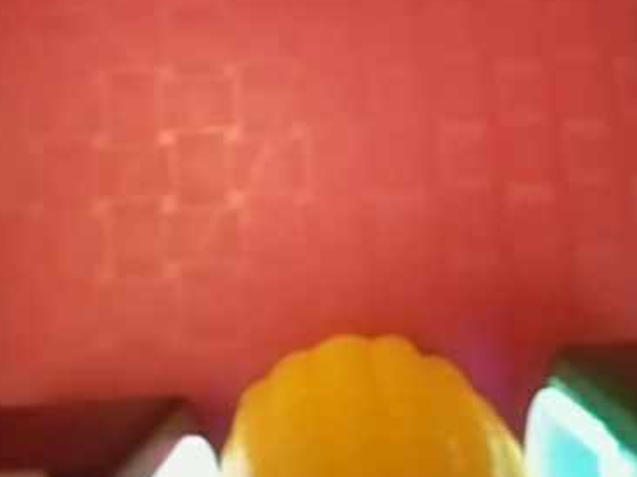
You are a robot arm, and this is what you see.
1. I'd like the distance from the camera to the spot at 431,68.
a. 7 centimetres
b. 2 centimetres
c. 4 centimetres
d. 1 centimetre
a. 7 centimetres
2. I'd like the distance from the camera to the spot at 411,253.
a. 7 centimetres
b. 3 centimetres
c. 15 centimetres
d. 31 centimetres
a. 7 centimetres
3. I'd like the distance from the camera to the spot at 4,194.
a. 4 centimetres
b. 7 centimetres
c. 14 centimetres
b. 7 centimetres
4. I'd like the distance from the camera to the spot at 177,26.
a. 3 centimetres
b. 7 centimetres
b. 7 centimetres
5. I'd like the distance from the camera to the spot at 383,334.
a. 5 centimetres
b. 7 centimetres
c. 10 centimetres
b. 7 centimetres
6. I'd like the distance from the camera to the spot at 149,244.
a. 13 centimetres
b. 7 centimetres
b. 7 centimetres
